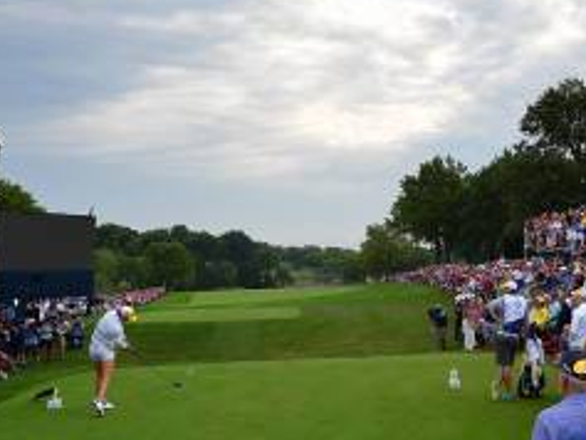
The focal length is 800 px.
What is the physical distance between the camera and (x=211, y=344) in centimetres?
3574

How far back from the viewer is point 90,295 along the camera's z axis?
53.0 meters

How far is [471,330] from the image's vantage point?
2694 cm

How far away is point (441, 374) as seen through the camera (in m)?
18.2

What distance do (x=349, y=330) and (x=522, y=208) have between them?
137 feet

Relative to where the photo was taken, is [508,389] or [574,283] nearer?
[508,389]

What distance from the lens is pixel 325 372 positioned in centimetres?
1919

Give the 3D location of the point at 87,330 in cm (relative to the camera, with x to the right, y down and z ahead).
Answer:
(-966, 525, 4364)

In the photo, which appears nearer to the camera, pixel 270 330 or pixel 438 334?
pixel 438 334

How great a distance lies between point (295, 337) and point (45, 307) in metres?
10.3

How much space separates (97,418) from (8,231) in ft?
125

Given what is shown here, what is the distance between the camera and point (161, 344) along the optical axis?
36.3 meters

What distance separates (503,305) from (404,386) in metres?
2.59

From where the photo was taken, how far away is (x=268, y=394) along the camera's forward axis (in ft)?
53.6

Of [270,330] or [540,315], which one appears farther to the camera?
[270,330]

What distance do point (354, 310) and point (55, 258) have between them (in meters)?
18.3

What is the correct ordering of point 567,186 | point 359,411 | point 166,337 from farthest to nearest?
1. point 567,186
2. point 166,337
3. point 359,411

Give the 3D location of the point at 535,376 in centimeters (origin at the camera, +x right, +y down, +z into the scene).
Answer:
(460, 300, 1504)

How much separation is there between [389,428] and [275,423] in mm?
1921

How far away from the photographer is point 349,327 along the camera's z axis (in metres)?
37.9

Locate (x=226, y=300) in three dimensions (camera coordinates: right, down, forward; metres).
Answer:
(-4.71, 6.08, 66.06)

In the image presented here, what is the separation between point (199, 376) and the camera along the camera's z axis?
19.4m

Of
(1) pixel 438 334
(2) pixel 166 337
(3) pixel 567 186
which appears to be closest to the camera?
(1) pixel 438 334
